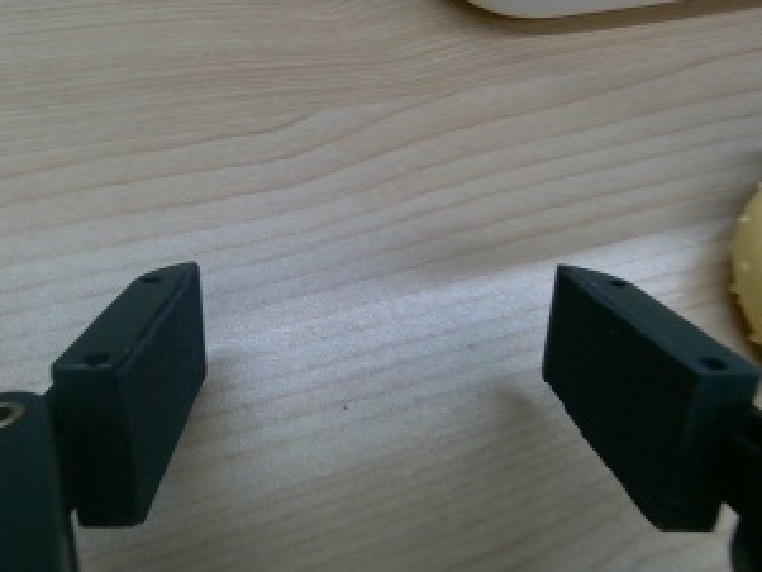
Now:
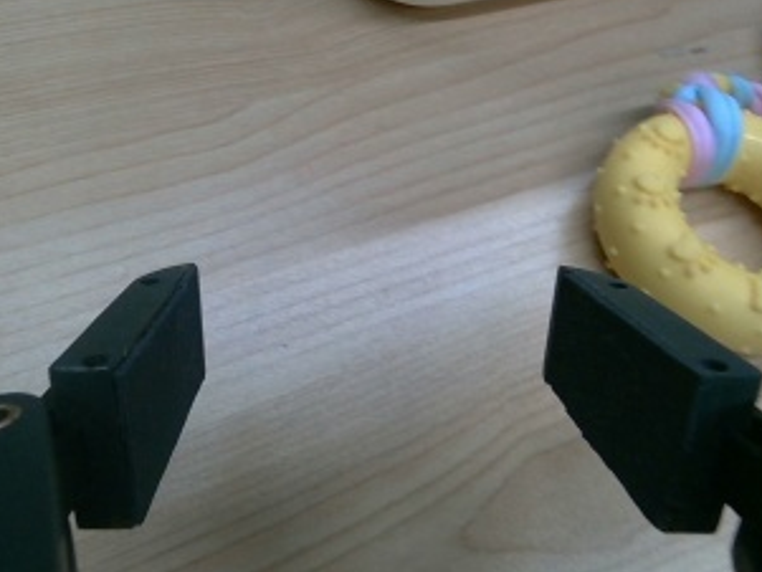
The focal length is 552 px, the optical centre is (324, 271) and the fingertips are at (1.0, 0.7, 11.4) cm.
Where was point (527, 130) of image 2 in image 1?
[641, 165]
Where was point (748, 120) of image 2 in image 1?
out of view
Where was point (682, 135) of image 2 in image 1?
out of view
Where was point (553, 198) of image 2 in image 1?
[673, 248]
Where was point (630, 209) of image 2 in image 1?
out of view
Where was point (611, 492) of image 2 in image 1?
out of view
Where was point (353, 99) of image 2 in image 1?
[434, 116]
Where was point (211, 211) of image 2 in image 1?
[263, 233]
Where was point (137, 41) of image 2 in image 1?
[193, 36]
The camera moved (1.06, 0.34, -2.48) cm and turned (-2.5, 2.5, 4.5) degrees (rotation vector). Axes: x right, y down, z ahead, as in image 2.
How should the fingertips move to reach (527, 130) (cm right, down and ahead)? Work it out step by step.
Same point in image 1: (641, 165)
Lens distortion: small
With the camera's turn undone = (641, 165) rotated by (2.5, -2.5, -4.5) degrees = (603, 119)
Shift in x = 603 − 527 = 76 px
Pixels from centre = 603 − 324 = 279 px
Depth = (focal length × move right − pixels from centre × move ahead) / shift = (552 × 1.06 − 279 × (-2.48)) / 76 = (585.12 − (-691.92)) / 76 = 1277.04 / 76 = 16.8 cm
Right of the camera = (x − centre x) × depth / focal length = (527 − 324) × 16.8 / 552 = 6.2 cm
Down from the camera = (y − centre y) × depth / focal length = (130 − 271) × 16.8 / 552 = -4.3 cm
Offset = (right, down, depth) − fingertips = (6.2, -4.3, 16.8) − (1.0, 0.7, 11.4) = (5.2, -5.0, 5.4) cm
Between the fingers? no
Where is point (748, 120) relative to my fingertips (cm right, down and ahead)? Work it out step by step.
Same point in image 1: out of view, so can't triangulate
Depth by eye ≈ 14.5 cm
Right of the camera ≈ 11.3 cm
Down from the camera ≈ -4.0 cm
Offset = (right, down, depth) − fingertips = (11.3, -4.0, 14.5) − (1.0, 0.7, 11.4) = (10.3, -4.7, 3.1) cm
Between the fingers? no
